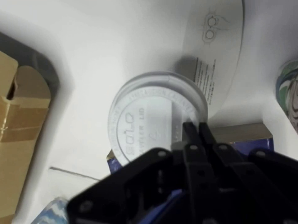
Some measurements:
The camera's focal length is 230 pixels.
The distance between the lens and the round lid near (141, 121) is 19cm.
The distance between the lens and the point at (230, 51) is 25cm.
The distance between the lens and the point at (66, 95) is 30cm.
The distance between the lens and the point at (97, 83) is 29cm.
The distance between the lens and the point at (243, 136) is 24cm.
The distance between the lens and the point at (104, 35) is 27cm.
